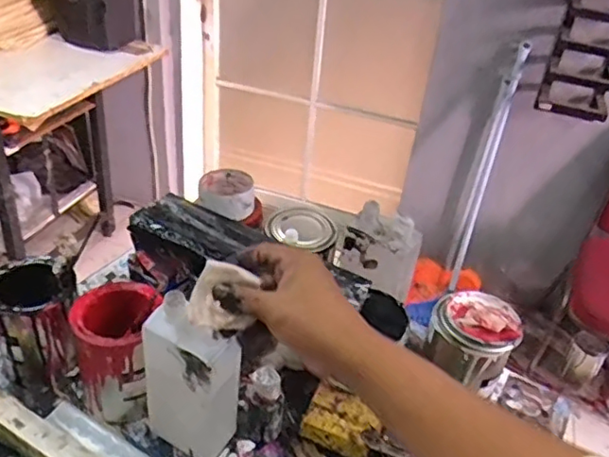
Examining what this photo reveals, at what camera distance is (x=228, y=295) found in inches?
19.40

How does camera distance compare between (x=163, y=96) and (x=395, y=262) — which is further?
(x=163, y=96)

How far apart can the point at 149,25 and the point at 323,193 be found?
0.926 metres

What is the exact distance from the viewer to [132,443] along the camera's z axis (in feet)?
2.452

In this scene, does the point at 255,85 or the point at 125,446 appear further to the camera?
the point at 255,85

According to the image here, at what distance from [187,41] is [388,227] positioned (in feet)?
5.835

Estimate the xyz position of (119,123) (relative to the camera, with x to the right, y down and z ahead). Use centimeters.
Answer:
(-71.4, -40.7, 228.7)

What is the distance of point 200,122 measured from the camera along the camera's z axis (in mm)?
2543

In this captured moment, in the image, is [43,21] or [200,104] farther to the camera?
[200,104]

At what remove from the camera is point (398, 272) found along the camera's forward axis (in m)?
0.812

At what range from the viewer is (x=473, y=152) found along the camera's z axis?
2039 millimetres

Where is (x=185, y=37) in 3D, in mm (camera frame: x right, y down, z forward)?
(-462, -745, 2306)

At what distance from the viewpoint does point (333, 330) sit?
445 millimetres

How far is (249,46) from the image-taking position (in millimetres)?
2315

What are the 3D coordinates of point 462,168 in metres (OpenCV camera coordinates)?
(0.560, -0.212, 2.093)

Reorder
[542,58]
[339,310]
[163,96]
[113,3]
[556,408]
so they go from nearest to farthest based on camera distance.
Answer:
[339,310], [556,408], [542,58], [113,3], [163,96]

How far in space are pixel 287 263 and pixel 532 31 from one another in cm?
156.1

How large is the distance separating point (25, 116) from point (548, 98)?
151.6 cm

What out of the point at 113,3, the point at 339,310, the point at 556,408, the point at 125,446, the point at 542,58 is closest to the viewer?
the point at 339,310

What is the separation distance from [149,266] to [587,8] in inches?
57.45

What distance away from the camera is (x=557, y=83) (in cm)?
178.9

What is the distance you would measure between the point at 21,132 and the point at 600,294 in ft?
5.897

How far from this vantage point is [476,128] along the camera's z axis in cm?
198.5
